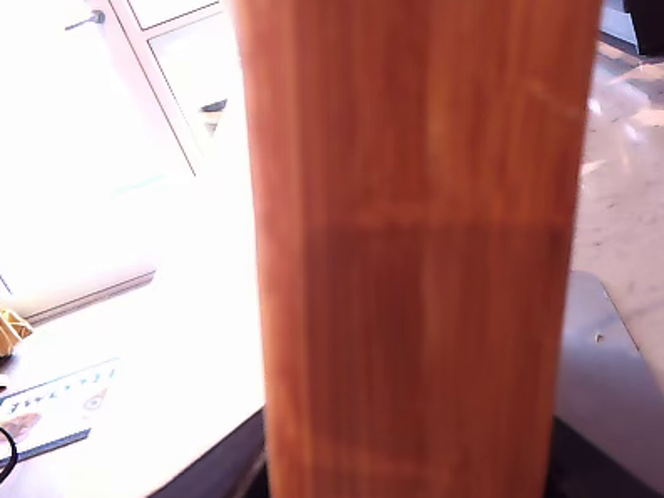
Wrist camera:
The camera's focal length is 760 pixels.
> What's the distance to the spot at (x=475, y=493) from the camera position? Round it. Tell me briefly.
Maybe 9 cm.
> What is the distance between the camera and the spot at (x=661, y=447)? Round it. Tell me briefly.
Estimated at 25 cm.
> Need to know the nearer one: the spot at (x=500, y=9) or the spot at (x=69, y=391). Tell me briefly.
The spot at (x=500, y=9), I think.
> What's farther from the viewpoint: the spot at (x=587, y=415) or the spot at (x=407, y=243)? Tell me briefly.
The spot at (x=587, y=415) is deeper.
